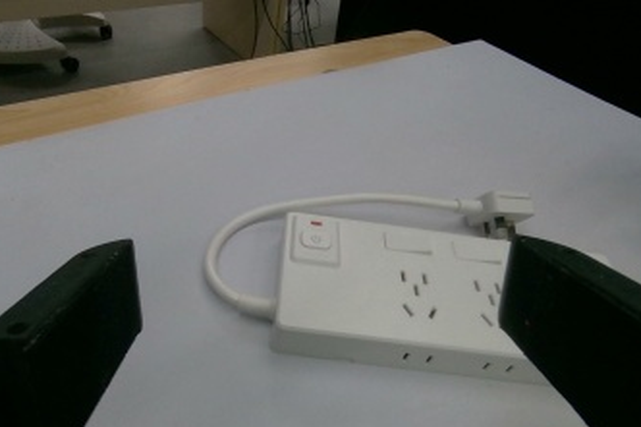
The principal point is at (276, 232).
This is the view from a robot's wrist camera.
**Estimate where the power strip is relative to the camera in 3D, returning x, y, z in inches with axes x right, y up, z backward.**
(2.5, -1.3, -9.2)

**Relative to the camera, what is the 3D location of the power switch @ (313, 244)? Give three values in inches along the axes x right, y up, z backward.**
(0.9, -0.3, -9.7)

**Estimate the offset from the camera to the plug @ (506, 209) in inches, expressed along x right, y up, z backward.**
(6.2, 0.6, -11.2)

